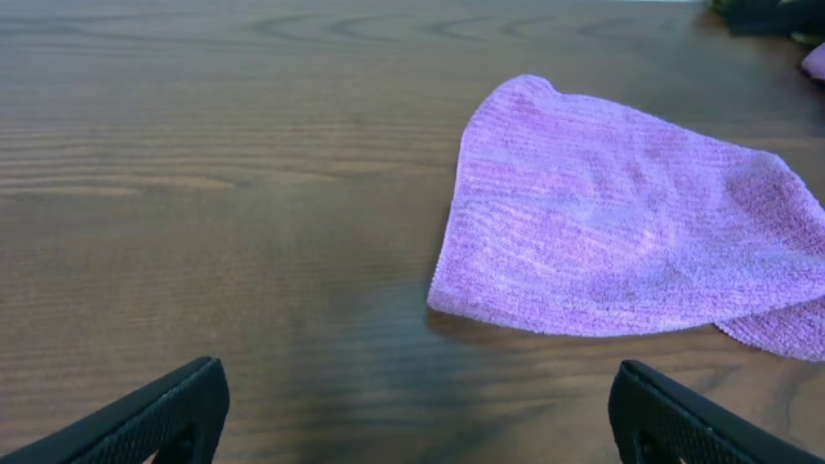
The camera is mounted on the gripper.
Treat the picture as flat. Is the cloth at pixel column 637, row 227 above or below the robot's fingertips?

Above.

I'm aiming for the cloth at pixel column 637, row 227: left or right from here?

Right.

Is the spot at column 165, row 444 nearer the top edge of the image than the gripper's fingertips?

No.

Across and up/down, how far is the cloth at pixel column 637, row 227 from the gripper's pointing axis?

Right 6.3 inches / down 2.2 inches.

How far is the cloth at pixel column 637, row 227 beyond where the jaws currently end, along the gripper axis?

7.9 inches.

